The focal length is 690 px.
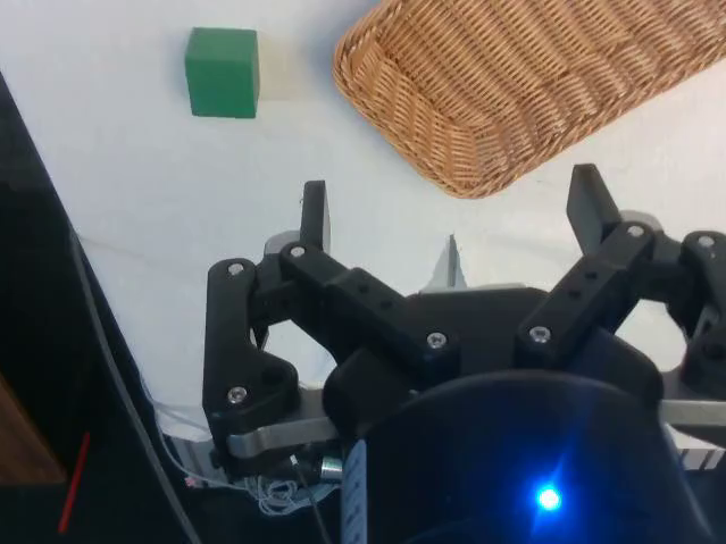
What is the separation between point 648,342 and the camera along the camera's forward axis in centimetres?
82.9

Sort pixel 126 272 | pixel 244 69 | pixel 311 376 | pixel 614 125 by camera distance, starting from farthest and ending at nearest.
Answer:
pixel 311 376 → pixel 126 272 → pixel 614 125 → pixel 244 69

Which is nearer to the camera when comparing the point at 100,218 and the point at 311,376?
the point at 100,218

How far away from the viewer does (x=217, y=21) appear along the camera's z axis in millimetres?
544

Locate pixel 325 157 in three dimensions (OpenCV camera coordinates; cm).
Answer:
(-3.4, -10.5, 63.5)

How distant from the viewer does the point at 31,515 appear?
3.575 feet

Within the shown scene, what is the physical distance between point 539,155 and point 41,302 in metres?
1.07

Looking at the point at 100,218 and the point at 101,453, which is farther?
the point at 101,453

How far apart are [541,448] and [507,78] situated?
502mm

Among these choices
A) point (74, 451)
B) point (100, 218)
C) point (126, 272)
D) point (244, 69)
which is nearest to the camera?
point (244, 69)

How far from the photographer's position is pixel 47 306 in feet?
4.28

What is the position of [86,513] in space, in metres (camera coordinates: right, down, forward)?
(-0.435, 0.381, 1.092)

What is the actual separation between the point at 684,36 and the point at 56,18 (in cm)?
47.8

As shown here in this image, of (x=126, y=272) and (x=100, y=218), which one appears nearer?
(x=100, y=218)

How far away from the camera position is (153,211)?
2.228ft

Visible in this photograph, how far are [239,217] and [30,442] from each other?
23.06 inches

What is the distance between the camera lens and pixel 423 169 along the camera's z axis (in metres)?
0.57

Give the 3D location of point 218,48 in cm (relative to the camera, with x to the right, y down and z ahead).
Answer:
(-10.8, -16.8, 52.6)

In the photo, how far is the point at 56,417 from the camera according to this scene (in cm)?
112.6

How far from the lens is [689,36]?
0.52 m

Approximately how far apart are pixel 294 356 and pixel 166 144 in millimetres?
319

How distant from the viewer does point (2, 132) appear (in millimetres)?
1461

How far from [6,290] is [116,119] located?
0.89m
